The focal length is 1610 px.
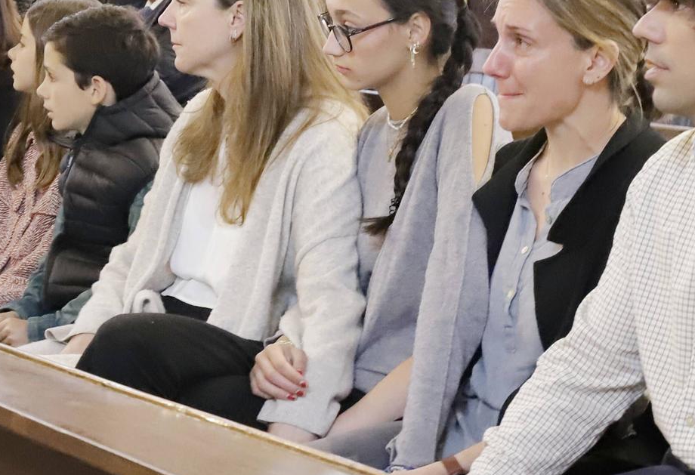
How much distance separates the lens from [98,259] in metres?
3.30

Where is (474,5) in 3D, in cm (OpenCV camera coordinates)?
(37, -68, 478)

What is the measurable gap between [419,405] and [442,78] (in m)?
0.61

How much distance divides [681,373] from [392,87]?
0.90 metres

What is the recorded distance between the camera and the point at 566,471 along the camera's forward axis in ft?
6.99

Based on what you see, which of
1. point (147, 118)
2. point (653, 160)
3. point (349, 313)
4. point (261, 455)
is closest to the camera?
point (261, 455)

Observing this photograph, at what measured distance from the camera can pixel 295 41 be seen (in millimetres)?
2834

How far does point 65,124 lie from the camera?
3.29 meters

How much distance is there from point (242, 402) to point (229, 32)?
2.21 ft

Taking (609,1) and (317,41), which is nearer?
(609,1)

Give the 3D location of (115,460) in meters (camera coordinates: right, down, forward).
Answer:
(-0.20, 0.19, 1.39)

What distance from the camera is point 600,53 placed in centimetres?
227

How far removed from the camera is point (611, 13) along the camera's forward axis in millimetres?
2271

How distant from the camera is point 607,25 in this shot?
2271mm

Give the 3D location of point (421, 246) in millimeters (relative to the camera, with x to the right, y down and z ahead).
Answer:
(114, 14, 2511)

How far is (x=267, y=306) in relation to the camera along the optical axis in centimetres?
274

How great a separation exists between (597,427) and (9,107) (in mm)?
2040

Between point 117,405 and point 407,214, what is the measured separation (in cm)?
103

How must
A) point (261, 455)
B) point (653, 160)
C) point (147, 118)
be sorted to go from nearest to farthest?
point (261, 455), point (653, 160), point (147, 118)

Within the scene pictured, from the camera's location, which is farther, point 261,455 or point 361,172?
point 361,172

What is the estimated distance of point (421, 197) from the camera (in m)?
2.50

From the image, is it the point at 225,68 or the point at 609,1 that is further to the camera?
the point at 225,68

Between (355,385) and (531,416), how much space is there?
641mm
